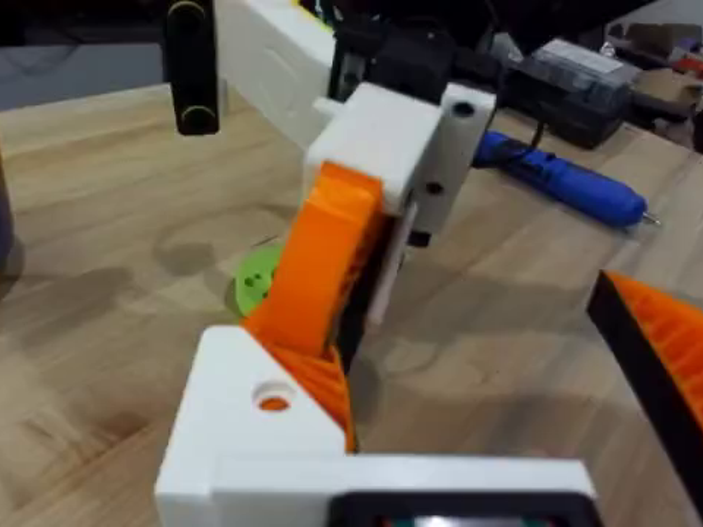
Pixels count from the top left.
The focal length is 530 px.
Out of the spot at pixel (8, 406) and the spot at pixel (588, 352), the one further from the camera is the spot at pixel (588, 352).
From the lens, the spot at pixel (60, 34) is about 56.8 in away.
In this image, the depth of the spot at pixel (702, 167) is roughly 32.4 in.
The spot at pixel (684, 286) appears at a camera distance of 21.3 in.
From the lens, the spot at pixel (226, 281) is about 16.1 in away.
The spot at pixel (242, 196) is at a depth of 20.0 in.
